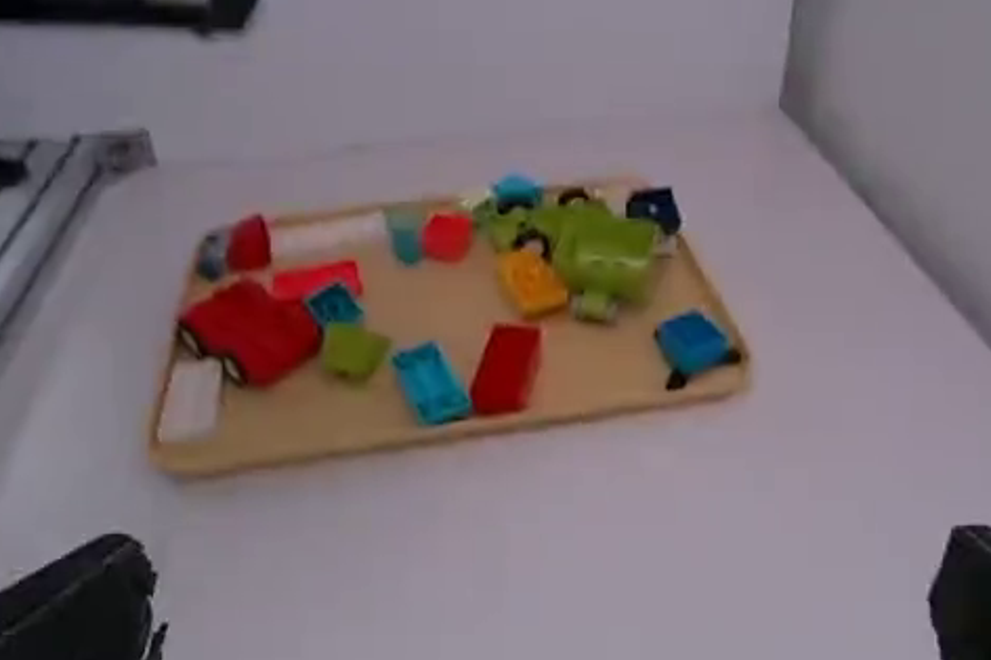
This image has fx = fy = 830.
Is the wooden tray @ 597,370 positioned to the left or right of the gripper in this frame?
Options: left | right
right

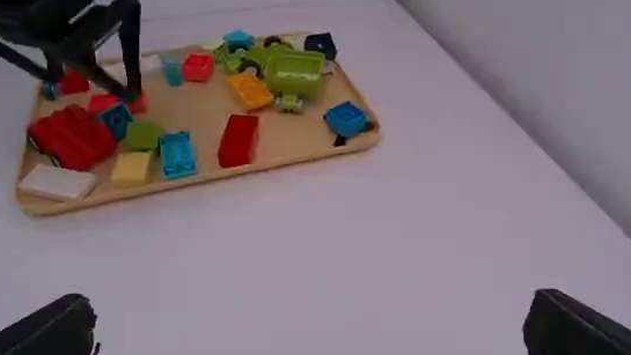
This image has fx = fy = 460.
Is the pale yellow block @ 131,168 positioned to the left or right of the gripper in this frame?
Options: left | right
left

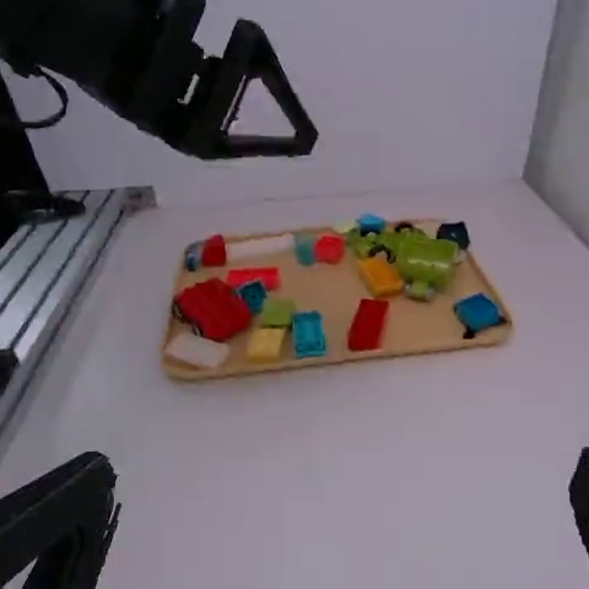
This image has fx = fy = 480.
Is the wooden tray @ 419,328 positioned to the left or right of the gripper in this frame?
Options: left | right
right

